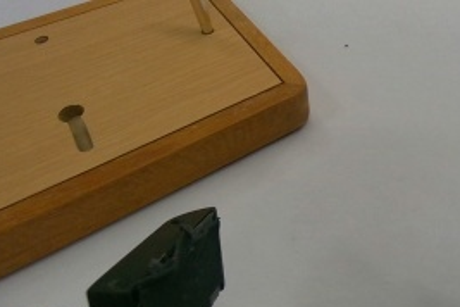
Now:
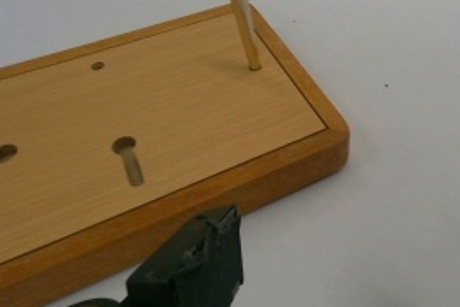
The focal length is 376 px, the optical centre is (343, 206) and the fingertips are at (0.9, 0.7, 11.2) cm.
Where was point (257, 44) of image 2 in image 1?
[209, 9]
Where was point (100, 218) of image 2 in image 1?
[47, 184]
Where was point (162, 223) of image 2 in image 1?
[114, 185]
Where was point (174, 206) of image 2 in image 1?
[126, 166]
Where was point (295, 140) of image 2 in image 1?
[251, 96]
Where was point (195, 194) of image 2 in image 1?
[147, 154]
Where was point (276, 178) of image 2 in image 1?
[233, 135]
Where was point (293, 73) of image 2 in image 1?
[247, 33]
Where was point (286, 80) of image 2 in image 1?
[240, 40]
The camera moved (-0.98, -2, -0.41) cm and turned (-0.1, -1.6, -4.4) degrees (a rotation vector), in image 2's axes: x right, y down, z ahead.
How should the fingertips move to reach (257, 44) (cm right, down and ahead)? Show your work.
Match in image 1: (209, 9)
Lens distortion: small
Corrected for the turn = (209, 9) rotated by (0.1, 1.6, 4.4) degrees = (236, 1)
Parallax in y = 1 - 44 = -43 px
Pixels from centre = 1 - 206 = -205 px
Depth = (focal length × move down - pixels from centre × move ahead) / parallax = (376 × (-2) - (-205) × (-0.41)) / (-43) = (-752 - 84.05) / (-43) = -836.05 / (-43) = 19.4 cm
Right of the camera = (x - centre x) × depth / focal length = (257 - 343) × 19.4 / 376 = -4.4 cm
Down from the camera = (y - centre y) × depth / focal length = (44 - 206) × 19.4 / 376 = -8.4 cm
From the fingertips = (right, down, depth) - fingertips = (-4.4, -8.4, 19.4) - (0.9, 0.7, 11.2) = (-5.3, -9.1, 8.2) cm
Between the fingers? no
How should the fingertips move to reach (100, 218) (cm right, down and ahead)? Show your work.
Match in image 1: (47, 184)
Lens distortion: small
Corrected for the turn = (47, 184) rotated by (0.1, 1.6, 4.4) degrees = (66, 162)
Parallax in y = 162 - 218 = -56 px
Pixels from centre = 162 - 206 = -44 px
Depth = (focal length × move down - pixels from centre × move ahead) / parallax = (376 × (-2) - (-44) × (-0.41)) / (-56) = (-752 - 18.04) / (-56) = -770.04 / (-56) = 13.8 cm
Right of the camera = (x - centre x) × depth / focal length = (100 - 343) × 13.8 / 376 = -8.9 cm
Down from the camera = (y - centre y) × depth / focal length = (218 - 206) × 13.8 / 376 = 0.4 cm
From the fingertips = (right, down, depth) - fingertips = (-8.9, 0.4, 13.8) - (0.9, 0.7, 11.2) = (-9.8, -0.3, 2.6) cm
Between the fingers? no
